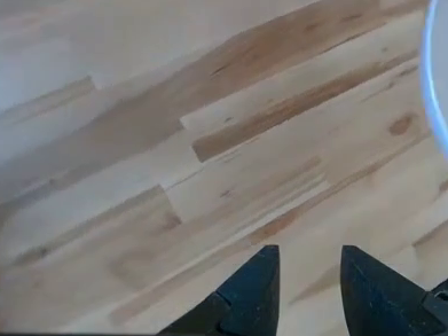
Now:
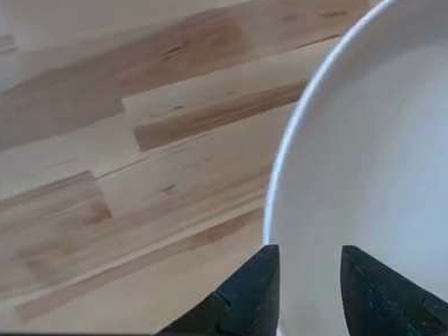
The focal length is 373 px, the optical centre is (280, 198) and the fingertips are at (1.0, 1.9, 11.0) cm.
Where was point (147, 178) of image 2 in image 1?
[207, 185]
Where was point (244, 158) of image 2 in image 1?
[289, 156]
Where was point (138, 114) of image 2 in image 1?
[194, 130]
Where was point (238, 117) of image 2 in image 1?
[280, 120]
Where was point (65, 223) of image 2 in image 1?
[144, 233]
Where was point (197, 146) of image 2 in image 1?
[247, 151]
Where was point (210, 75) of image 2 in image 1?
[251, 87]
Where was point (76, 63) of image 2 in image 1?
[140, 93]
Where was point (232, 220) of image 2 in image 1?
[284, 215]
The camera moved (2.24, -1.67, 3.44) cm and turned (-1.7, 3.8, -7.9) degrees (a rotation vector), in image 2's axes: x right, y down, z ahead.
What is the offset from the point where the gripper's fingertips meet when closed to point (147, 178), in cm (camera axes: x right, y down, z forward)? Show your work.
Same point in image 1: (207, 185)
Lens distortion: small
With the camera's turn undone = (207, 185) rotated by (1.7, -3.8, 7.9) degrees = (184, 162)
Disparity in x = 184 - 147 = 37 px
Pixels from centre = 184 - 280 = -96 px
Depth = (focal length * move right - pixels from centre * move ahead) / disparity = (373 * 2.24 - (-96) * 3.44) / 37 = (835.52 - (-330.24)) / 37 = 1165.76 / 37 = 31.5 cm
Right of the camera = (x - centre x) * depth / focal length = (147 - 280) * 31.5 / 373 = -11.2 cm
Down from the camera = (y - centre y) * depth / focal length = (178 - 198) * 31.5 / 373 = -1.7 cm
Offset = (right, down, depth) - fingertips = (-11.2, -1.7, 31.5) - (1.0, 1.9, 11.0) = (-12.2, -3.6, 20.5) cm
Is that point where the fingertips would close? no
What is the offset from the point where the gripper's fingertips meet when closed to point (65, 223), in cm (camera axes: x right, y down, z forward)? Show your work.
Same point in image 1: (144, 233)
Lens distortion: small
With the camera's turn undone = (144, 233) rotated by (1.7, -3.8, 7.9) degrees = (113, 201)
Disparity in x = 113 - 65 = 48 px
Pixels from centre = 113 - 280 = -167 px
Depth = (focal length * move right - pixels from centre * move ahead) / disparity = (373 * 2.24 - (-167) * 3.44) / 48 = (835.52 - (-574.48)) / 48 = 1410 / 48 = 29.4 cm
Right of the camera ~ -17.1 cm
Down from the camera ~ 2.0 cm
Offset = (right, down, depth) - fingertips = (-17.1, 2.0, 29.4) - (1.0, 1.9, 11.0) = (-18.1, 0.1, 18.4) cm
Is that point where the fingertips would close? no
